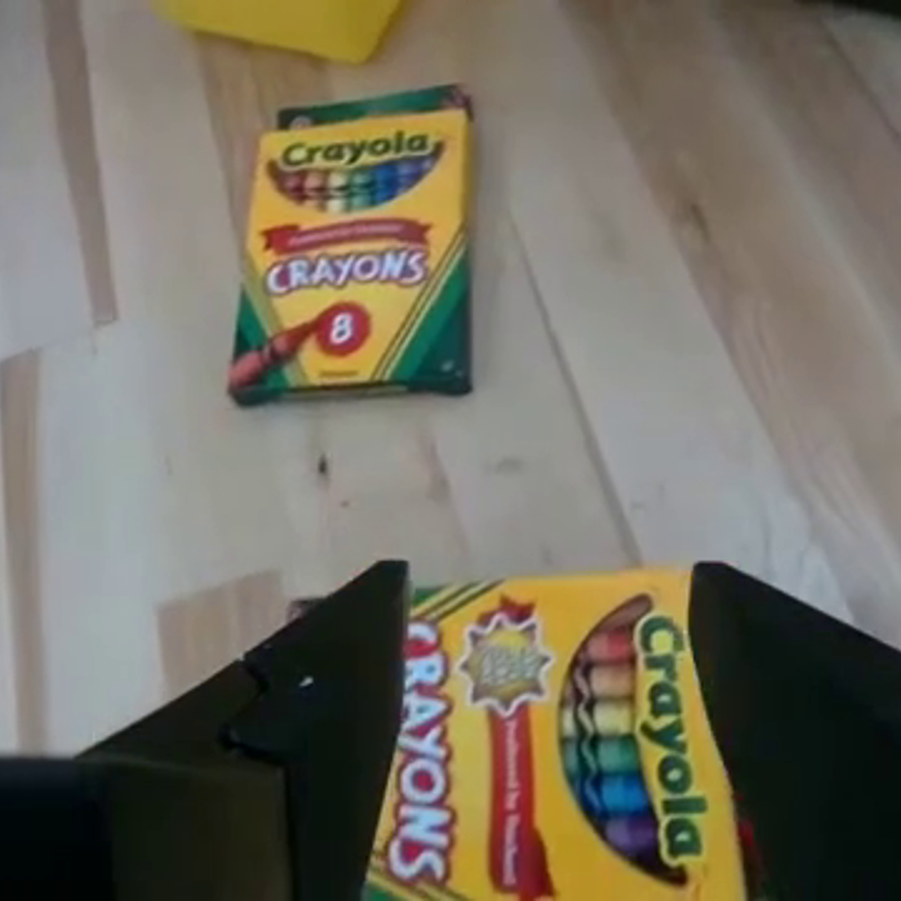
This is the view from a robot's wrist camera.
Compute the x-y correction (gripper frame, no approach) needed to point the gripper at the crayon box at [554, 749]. Right: 0.7 centimeters, down: 6.5 centimeters.
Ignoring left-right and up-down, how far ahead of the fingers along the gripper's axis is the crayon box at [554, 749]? Roughly 4.5 centimeters.
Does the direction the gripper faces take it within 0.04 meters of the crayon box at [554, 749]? No
